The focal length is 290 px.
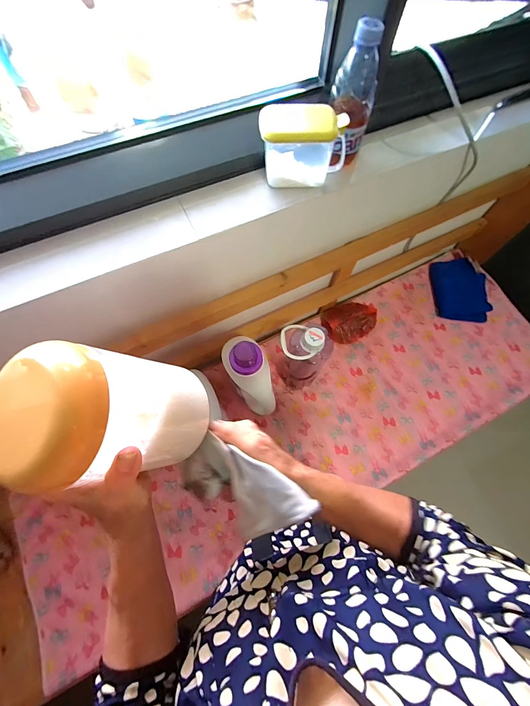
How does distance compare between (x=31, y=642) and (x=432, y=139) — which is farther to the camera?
(x=31, y=642)

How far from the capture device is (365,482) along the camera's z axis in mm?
727

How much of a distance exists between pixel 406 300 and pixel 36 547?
3.819 ft

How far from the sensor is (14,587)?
0.644m

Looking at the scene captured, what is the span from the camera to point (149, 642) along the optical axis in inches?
10.18

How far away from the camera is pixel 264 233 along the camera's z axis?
0.543m

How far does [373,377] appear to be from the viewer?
819 millimetres

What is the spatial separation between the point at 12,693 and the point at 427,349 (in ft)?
4.119

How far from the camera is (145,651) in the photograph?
0.255 m

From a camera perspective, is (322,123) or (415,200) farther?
(415,200)

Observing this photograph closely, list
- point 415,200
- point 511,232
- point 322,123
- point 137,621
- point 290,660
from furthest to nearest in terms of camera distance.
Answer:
point 511,232
point 415,200
point 322,123
point 137,621
point 290,660

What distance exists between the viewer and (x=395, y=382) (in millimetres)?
822

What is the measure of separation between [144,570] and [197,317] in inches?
15.24

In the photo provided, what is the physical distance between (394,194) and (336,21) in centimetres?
26.5

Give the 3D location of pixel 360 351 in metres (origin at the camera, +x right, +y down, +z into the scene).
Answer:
(0.277, -0.004, 0.835)

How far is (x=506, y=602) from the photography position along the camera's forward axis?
0.190 meters

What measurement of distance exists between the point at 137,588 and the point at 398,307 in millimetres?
896

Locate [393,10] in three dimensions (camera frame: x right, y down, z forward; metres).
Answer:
(0.170, -0.452, 0.380)

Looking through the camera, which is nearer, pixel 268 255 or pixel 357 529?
pixel 357 529

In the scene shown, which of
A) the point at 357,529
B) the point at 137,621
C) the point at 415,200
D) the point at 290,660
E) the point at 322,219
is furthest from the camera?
the point at 415,200

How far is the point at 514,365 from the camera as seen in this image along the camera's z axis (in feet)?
2.727

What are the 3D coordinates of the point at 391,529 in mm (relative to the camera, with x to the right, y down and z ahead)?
(134, 187, 305)

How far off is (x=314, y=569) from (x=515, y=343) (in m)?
0.936
